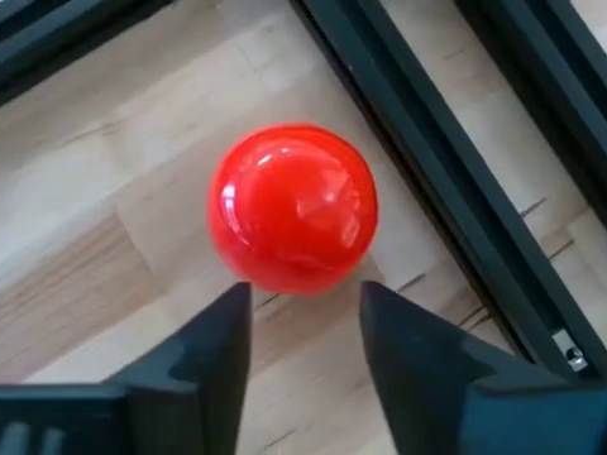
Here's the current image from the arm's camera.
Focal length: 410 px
**Question:** Where along the depth axis is the glossy red ball at (292, 209), counting from the camera?
[A] 46.9 cm
[B] 23.8 cm
[C] 92.7 cm
[D] 12.0 cm
**Answer:** D

**Question:** Distance of the spot at pixel (543, 147) relative to the glossy red ball at (292, 209)?
[A] 3.0 cm
[B] 11.1 cm
[C] 1.6 cm
[D] 5.8 cm
**Answer:** B

**Question:** Which is further off, the spot at pixel (195, 114) or the spot at pixel (320, 157)?
[A] the spot at pixel (195, 114)
[B] the spot at pixel (320, 157)
**Answer:** A

